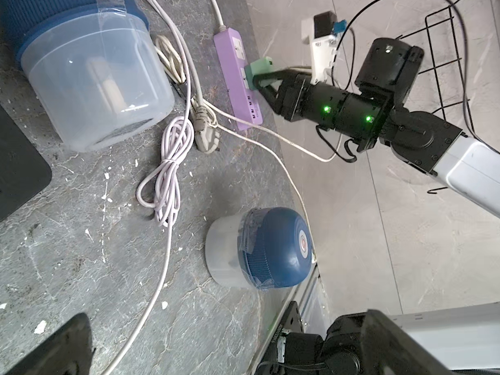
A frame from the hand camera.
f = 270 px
If we only count the gripper's forward direction, how far is the green plug adapter near [259, 66] from the fingertips? Round it. Say it as you would aloud. -> forty-two centimetres
Tell me how to nudge the arm so it's aiming right at the green plug adapter near [259, 66]. Round it. Say it as you would aloud. -> right: five centimetres / up: three centimetres
